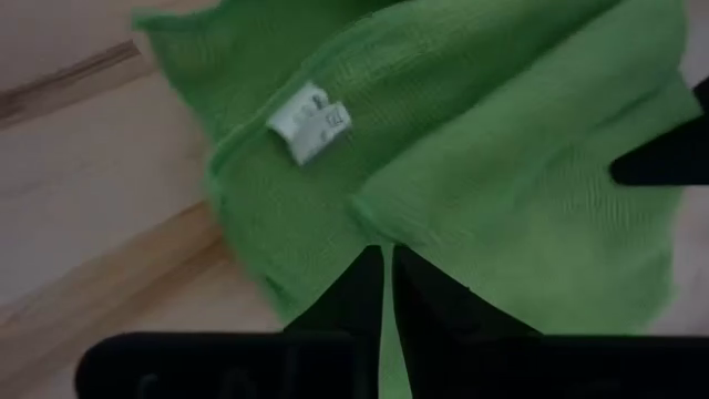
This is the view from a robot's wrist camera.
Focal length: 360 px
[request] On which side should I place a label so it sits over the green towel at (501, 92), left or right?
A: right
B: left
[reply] A
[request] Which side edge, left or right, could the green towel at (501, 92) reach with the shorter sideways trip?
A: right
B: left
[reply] A
